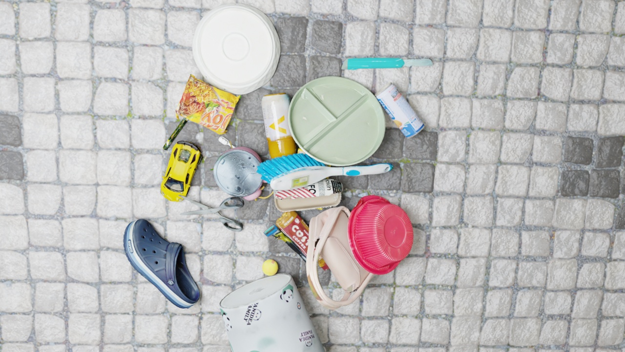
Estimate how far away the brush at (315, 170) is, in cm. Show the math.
Opposite edges: (270, 186), (392, 164)
Actual size parallel to the image plane ≈ 28.7 cm
Size in pixels = √((392 - 270)² + (186 - 164)²) = 124 px
Focal length ≈ 450 px
Depth = focal length × actual size / size in pixels = 450 × 28.7 / 124 = 104.2 cm
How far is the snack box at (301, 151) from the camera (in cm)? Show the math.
Opposite edges: (297, 149), (322, 208)
Actual size parallel to the image plane ≈ 15.7 cm
Size in pixels = √((322 - 297)² + (208 - 149)²) = 64 px
Depth = focal length × actual size / size in pixels = 450 × 15.7 / 64 = 110.4 cm
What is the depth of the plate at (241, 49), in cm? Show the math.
Opposite edges: (236, 4), (236, 94)
Actual size parallel to the image plane ≈ 21.0 cm
Size in pixels = 94 - 4 = 90 px
Depth = focal length × actual size / size in pixels = 450 × 21.0 / 90 = 105.0 cm
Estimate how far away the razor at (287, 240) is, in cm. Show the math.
Opposite edges: (264, 231), (306, 259)
Actual size parallel to the image plane ≈ 12.7 cm
Size in pixels = √((306 - 264)² + (259 - 231)²) = 50 px
Depth = focal length × actual size / size in pixels = 450 × 12.7 / 50 = 114.3 cm
